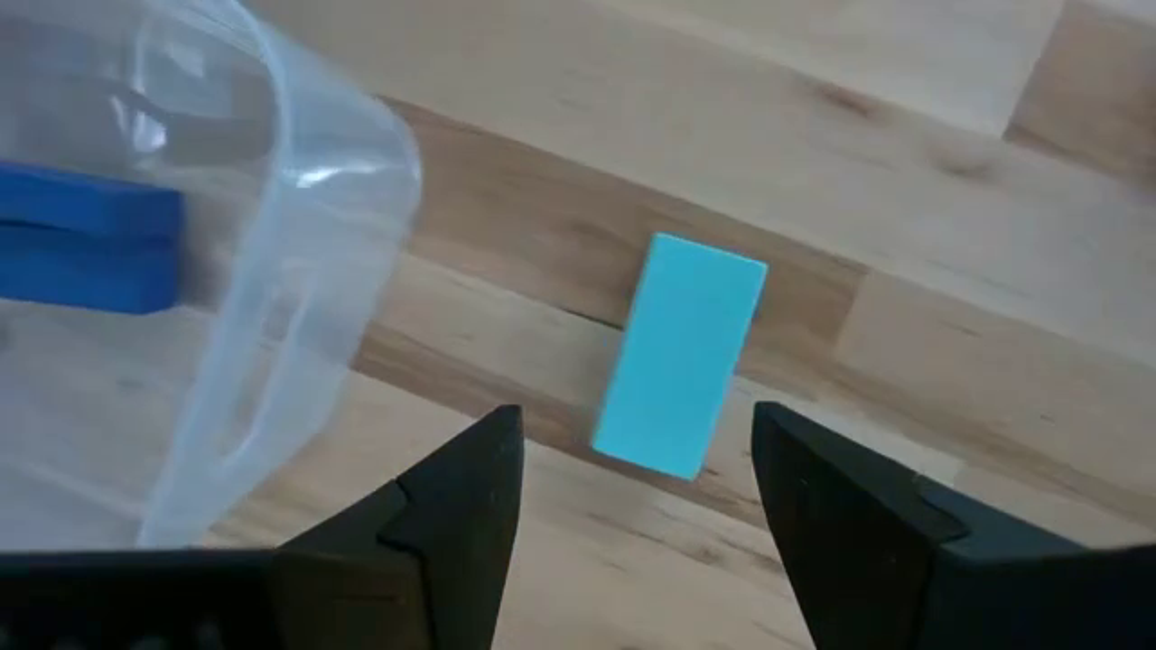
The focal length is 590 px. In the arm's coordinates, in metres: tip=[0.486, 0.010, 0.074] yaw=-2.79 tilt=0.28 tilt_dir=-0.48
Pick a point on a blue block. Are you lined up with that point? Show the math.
Blue block: at (699, 287)
Where the gripper would land: (664, 370)
Offset right in the picture ≈ 0.009 m
Offset up in the picture ≈ 0.021 m
Picture right, in the arm's axes = (cos(yaw), sin(yaw)) = (cos(-2.79), sin(-2.79)) = (-0.939, -0.344)
Picture up, in the arm's axes = (-sin(yaw), cos(yaw)) = (0.344, -0.939)
Move = offset right × picture right + offset up × picture up = 0.009 × (-0.939, -0.344) + 0.021 × (0.344, -0.939) = (-0.001, -0.023) m
Target = tip + move = (0.486, 0.010) + (-0.001, -0.023) = (0.485, -0.013) m
Length of the move = √((-0.001)² + (-0.023)²) = 0.023 m
Lined up (within 0.02 m)? 0.023 ≥ 0.02, so no
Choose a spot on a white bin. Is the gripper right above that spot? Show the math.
White bin: at (163, 405)
Where the gripper would land: (664, 370)
Offset right in the picture ≈ -0.178 m
Offset up in the picture ≈ -0.025 m
Picture right, in the arm's axes = (cos(yaw), sin(yaw)) = (cos(-2.79), sin(-2.79)) = (-0.939, -0.344)
Picture up, in the arm's axes = (-sin(yaw), cos(yaw)) = (0.344, -0.939)
Move = offset right × picture right + offset up × picture up = -0.178 × (-0.939, -0.344) + (-0.025) × (0.344, -0.939) = (0.159, 0.085) m
Target = tip + move = (0.486, 0.010) + (0.159, 0.085) = (0.645, 0.095) m
Length of the move = √(0.159² + 0.085²) = 0.180 m
Lined up (within 0.02 m)? 0.180 ≥ 0.02, so no
